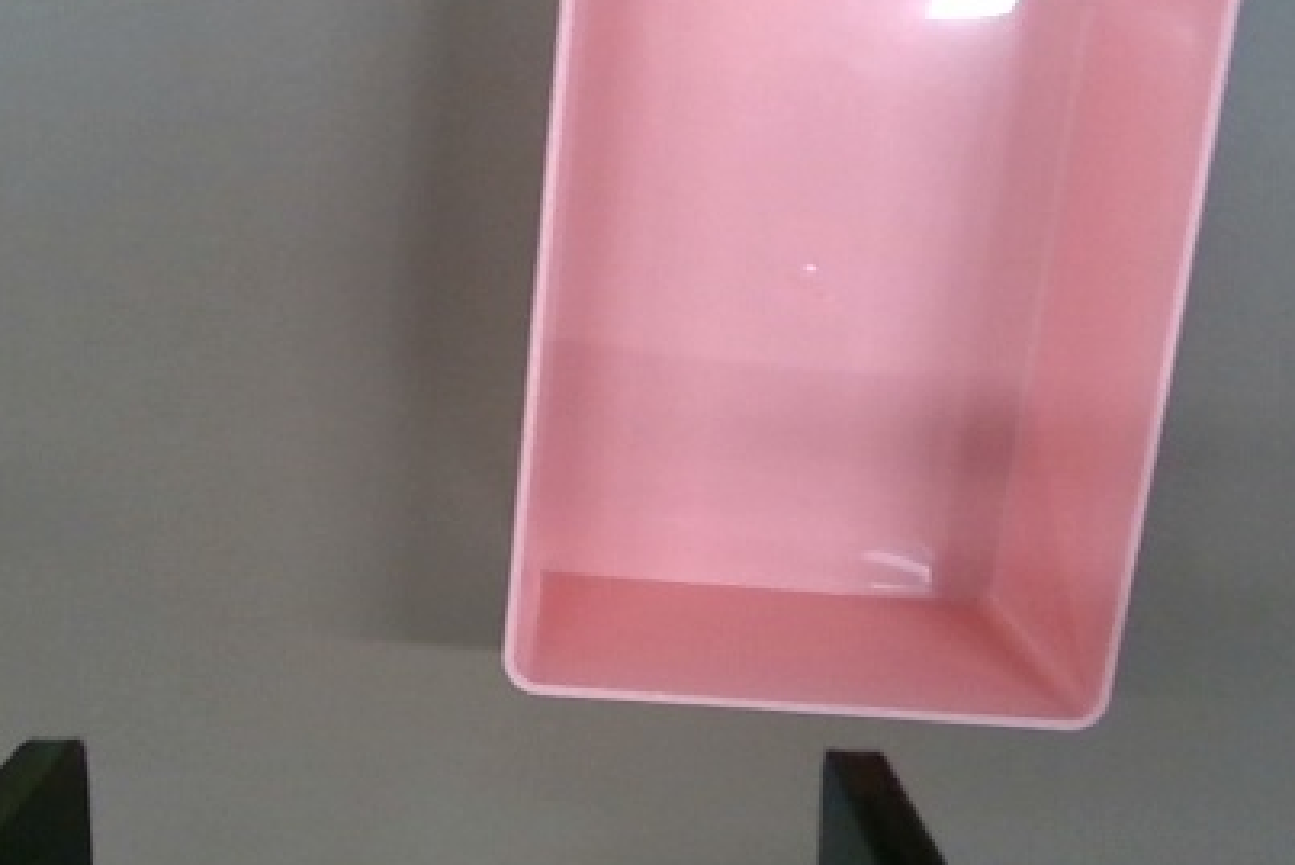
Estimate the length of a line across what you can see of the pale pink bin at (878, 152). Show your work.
Actual span: about 25.7 cm
Edges: (540, 257), (1176, 322)
Span in pixels = sqrt((1176 - 540)^2 + (322 - 257)^2) = 639 px
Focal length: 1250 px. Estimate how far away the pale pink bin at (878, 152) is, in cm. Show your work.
Distance from the camera = focal length * actual span / span in pixels = 1250 * 25.7 / 639 = 50.3 cm
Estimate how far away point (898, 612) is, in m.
0.572
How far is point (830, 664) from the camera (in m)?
0.519
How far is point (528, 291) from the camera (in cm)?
55.4
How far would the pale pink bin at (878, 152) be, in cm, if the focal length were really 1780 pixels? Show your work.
Distance from the camera = focal length * actual span / span in pixels = 1780 * 25.7 / 639 = 71.6 cm
